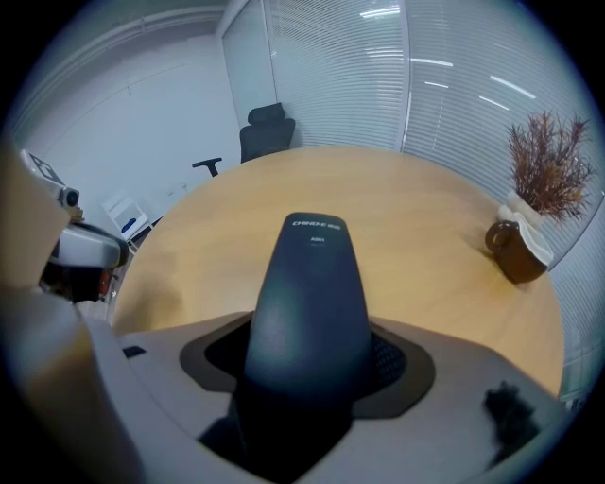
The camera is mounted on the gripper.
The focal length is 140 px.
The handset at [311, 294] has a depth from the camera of 3.0 inches.
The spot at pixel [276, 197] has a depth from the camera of 10.1 inches.
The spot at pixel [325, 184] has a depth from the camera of 10.9 inches.
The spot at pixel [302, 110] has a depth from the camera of 33.0 inches.
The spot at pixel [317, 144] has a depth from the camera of 37.5 inches.
